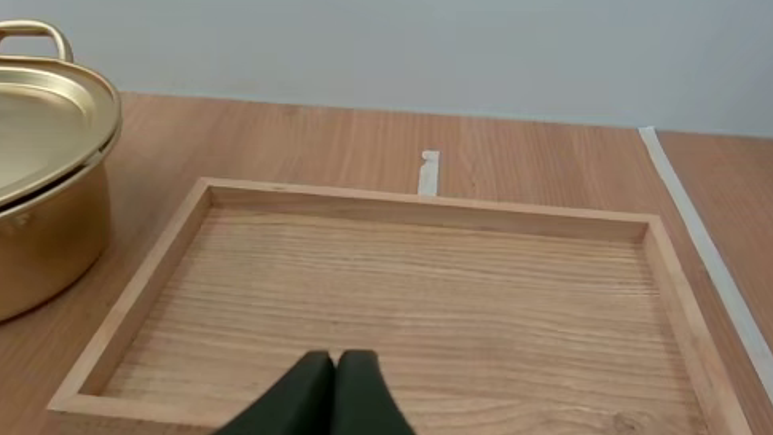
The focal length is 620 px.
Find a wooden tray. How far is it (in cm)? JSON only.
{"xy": [541, 340], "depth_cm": 28.1}
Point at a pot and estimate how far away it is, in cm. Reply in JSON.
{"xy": [7, 137], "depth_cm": 28.2}
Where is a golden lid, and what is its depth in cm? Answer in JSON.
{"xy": [39, 117], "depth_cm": 30.3}
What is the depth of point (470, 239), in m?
0.34
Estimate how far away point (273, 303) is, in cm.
29.3
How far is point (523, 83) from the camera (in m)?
0.46
